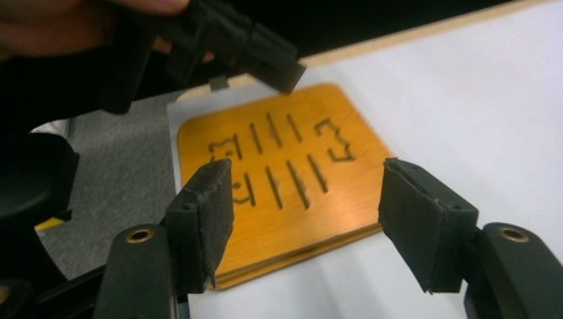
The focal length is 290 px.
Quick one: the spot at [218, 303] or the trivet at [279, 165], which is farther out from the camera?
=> trivet at [279, 165]
